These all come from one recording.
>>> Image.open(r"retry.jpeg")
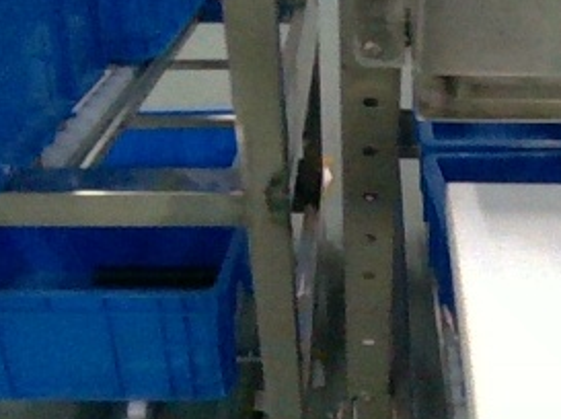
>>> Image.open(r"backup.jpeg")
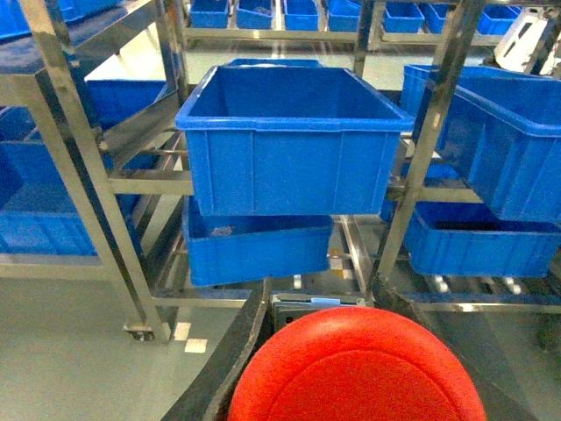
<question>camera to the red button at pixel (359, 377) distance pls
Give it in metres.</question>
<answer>0.058 m</answer>
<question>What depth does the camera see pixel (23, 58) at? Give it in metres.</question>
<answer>0.662 m</answer>
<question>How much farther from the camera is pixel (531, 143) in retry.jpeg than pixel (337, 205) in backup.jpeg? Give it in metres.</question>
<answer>0.549 m</answer>
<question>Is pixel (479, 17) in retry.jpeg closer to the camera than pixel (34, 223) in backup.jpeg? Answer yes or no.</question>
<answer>Yes</answer>
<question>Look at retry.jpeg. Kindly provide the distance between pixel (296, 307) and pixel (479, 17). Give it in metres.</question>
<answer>0.403 m</answer>
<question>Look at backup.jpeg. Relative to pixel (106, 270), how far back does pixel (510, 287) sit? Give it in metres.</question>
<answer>0.197 m</answer>
